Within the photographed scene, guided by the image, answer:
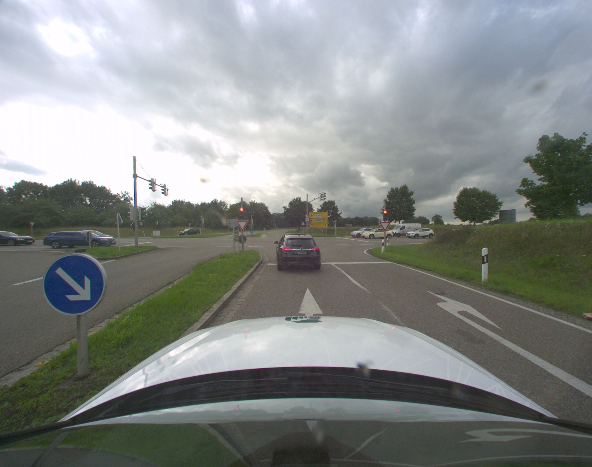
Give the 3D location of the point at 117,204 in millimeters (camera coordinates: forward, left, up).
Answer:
(49546, 40836, 6210)

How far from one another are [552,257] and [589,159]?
483 inches

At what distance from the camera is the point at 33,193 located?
49.5m

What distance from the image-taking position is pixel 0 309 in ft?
16.8

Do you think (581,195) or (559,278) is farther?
(581,195)

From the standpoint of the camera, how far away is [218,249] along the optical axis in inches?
731

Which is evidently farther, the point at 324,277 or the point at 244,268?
the point at 244,268

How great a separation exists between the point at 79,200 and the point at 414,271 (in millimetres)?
74634

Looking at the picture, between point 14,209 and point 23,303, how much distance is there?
56.5 meters

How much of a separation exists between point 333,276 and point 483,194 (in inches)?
2305

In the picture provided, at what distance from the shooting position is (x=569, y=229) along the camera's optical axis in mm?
8293

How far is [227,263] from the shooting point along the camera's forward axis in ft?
29.2

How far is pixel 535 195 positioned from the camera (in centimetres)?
1478

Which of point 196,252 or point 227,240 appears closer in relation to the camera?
point 196,252

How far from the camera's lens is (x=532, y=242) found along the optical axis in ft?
29.0

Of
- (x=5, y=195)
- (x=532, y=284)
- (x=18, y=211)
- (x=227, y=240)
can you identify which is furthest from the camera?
(x=5, y=195)

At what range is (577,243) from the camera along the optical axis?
24.4 feet

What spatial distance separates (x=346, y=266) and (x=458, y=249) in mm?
7144

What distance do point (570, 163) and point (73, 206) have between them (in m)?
82.2

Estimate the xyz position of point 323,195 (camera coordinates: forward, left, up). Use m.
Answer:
(31.57, -3.32, 5.17)

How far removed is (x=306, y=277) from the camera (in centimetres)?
764

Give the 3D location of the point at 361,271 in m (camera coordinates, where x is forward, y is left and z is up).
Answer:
(8.72, -2.41, -1.52)

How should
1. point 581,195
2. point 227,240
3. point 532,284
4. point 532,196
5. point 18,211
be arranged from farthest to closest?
point 18,211, point 227,240, point 532,196, point 581,195, point 532,284
